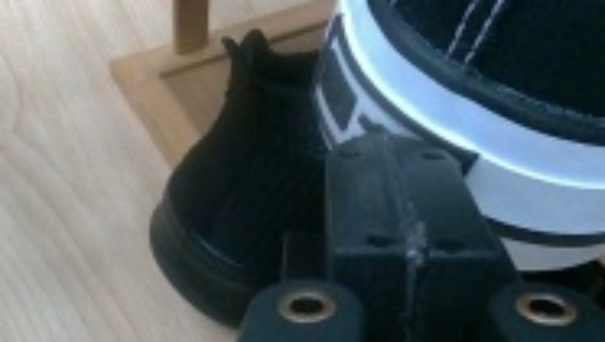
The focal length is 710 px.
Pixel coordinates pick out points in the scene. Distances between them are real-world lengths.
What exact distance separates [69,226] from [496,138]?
271 millimetres

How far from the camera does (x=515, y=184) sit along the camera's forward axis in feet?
0.347

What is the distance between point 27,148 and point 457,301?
322mm

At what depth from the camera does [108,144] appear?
36.8 cm

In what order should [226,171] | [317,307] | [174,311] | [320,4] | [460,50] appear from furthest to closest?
[320,4] → [174,311] → [226,171] → [460,50] → [317,307]

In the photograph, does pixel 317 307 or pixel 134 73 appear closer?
pixel 317 307

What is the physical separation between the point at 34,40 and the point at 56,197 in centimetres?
11.4

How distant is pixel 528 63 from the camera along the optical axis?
112 mm

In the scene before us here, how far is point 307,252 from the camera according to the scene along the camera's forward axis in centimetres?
9.6

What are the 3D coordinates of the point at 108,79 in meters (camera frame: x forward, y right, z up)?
(0.397, -0.108, 0.051)

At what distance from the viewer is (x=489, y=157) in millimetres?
105

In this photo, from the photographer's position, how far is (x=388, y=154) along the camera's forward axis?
0.106 m

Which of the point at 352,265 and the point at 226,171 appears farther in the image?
the point at 226,171

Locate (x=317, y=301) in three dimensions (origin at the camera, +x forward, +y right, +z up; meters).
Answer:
(0.075, 0.002, -0.014)

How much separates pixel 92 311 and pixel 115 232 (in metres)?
0.041

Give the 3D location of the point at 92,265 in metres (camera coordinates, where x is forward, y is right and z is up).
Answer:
(0.324, -0.095, -0.043)

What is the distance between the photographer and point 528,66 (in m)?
0.107

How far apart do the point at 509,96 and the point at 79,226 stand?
0.901 ft

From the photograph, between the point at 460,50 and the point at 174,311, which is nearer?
the point at 460,50

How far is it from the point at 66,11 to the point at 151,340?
222 millimetres

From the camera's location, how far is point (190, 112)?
382mm

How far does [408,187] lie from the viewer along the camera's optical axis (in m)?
0.093

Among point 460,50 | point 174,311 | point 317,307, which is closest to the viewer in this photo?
point 317,307
